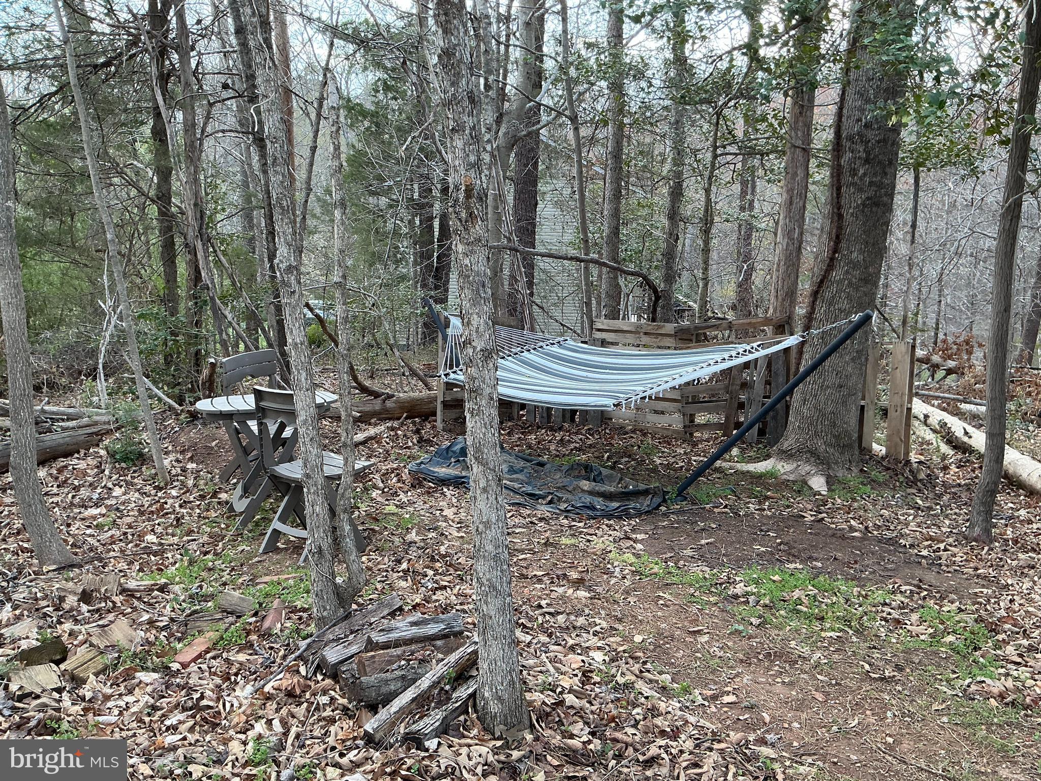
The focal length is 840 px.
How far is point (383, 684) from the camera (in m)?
2.625
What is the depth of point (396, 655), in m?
2.840
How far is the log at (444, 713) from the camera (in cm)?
255.8
